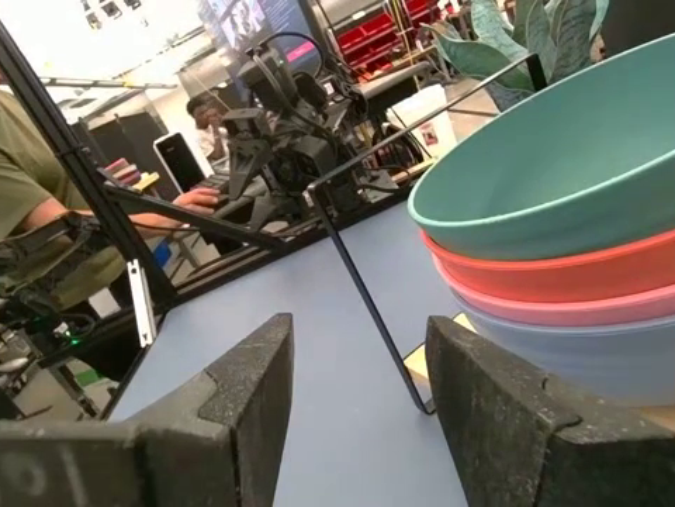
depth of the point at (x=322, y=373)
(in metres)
0.409 metres

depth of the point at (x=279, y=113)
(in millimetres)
628 millimetres

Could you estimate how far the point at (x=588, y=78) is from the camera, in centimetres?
25.8 centimetres

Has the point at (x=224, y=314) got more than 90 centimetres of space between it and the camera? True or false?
False

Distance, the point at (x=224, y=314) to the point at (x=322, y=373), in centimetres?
28.5 centimetres

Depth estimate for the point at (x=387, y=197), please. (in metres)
0.762 metres

